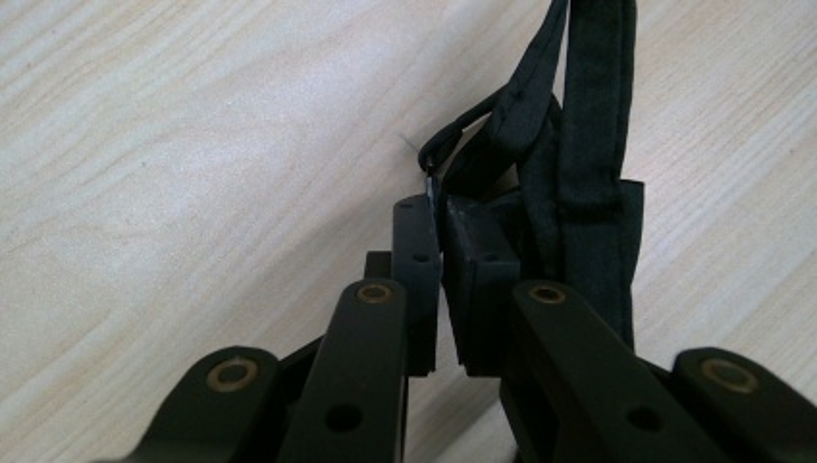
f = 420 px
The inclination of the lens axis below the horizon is 85°.
